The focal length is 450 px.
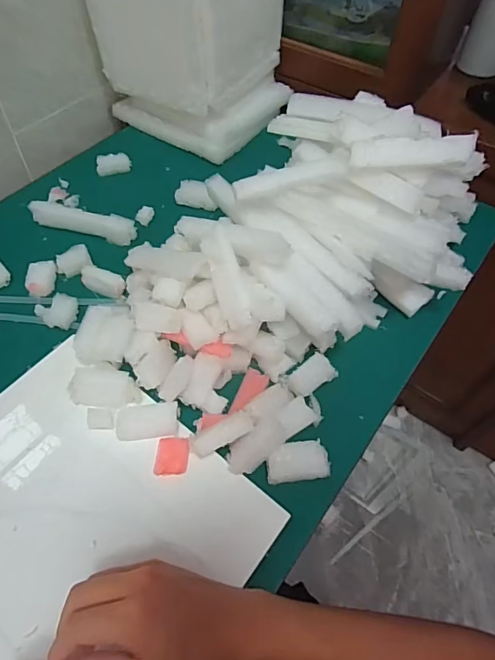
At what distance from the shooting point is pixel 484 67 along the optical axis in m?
0.73

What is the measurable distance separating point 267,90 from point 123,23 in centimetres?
24.8

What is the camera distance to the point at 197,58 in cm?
57.7

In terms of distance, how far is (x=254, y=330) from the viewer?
45.5cm

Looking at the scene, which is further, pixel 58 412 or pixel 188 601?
pixel 58 412

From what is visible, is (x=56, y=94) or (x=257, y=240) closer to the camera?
(x=257, y=240)

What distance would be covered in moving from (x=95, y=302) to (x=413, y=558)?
940 millimetres

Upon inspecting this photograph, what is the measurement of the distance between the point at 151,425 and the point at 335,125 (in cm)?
37.3

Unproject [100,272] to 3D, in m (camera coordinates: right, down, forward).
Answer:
(-0.180, -0.071, 0.537)

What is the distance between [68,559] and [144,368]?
17.2 cm

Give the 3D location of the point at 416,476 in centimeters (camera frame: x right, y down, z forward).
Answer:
(41.2, 35.7, 116.2)

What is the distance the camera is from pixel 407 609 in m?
1.00

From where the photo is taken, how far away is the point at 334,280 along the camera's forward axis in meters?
0.46

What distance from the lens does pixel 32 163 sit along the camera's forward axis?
680 millimetres

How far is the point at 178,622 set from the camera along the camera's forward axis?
312mm

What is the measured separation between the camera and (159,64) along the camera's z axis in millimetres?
622

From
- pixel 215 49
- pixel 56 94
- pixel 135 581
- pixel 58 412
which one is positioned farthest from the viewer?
pixel 56 94

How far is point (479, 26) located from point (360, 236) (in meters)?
0.52

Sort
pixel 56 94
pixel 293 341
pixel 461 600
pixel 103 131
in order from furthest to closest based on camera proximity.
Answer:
pixel 461 600
pixel 103 131
pixel 56 94
pixel 293 341

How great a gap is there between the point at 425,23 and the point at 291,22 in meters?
0.24

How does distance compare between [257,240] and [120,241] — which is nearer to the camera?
[257,240]

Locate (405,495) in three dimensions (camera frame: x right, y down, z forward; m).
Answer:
(0.376, 0.393, 1.137)

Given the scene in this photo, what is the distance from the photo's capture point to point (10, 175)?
65.8cm
